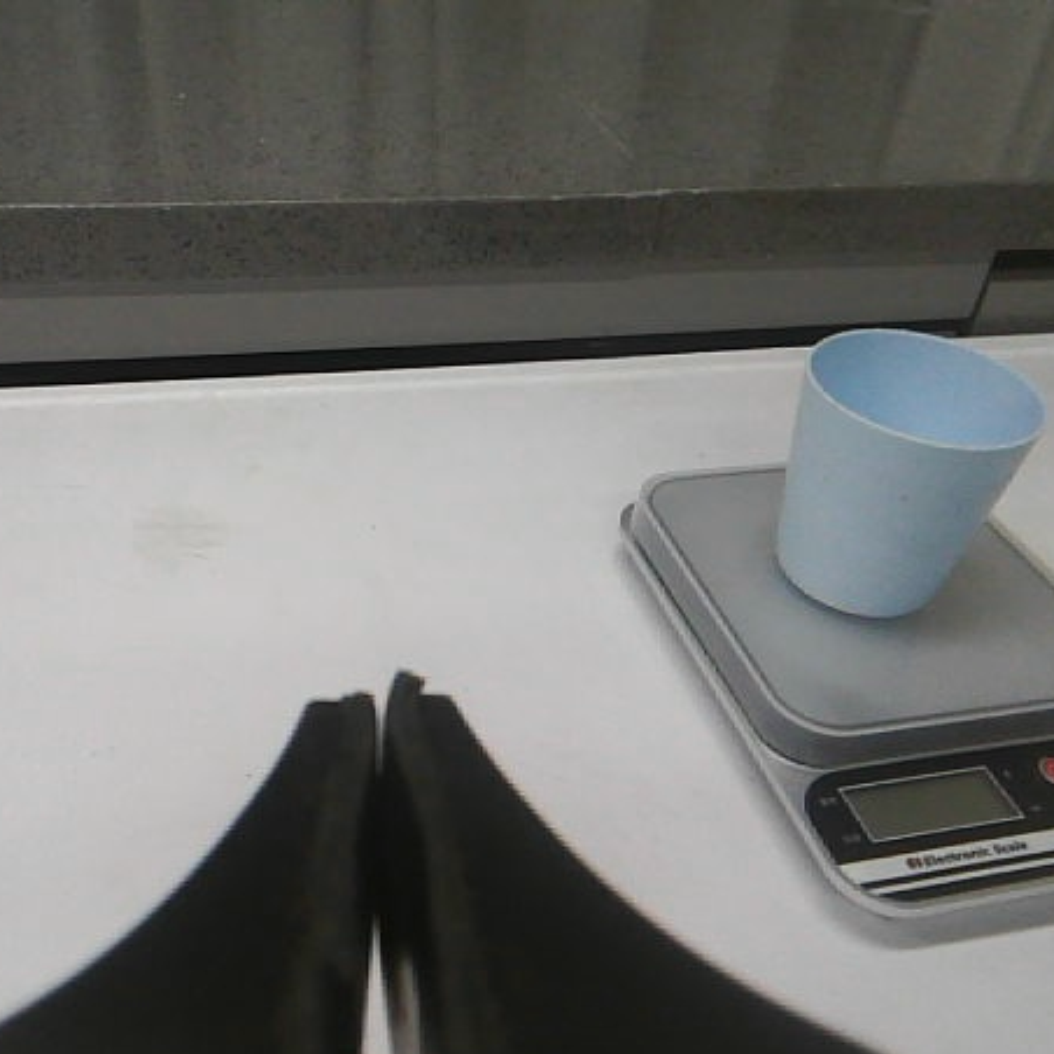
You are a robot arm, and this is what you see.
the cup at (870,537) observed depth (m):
0.389
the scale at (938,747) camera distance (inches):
15.1
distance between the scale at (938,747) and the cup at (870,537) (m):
0.073
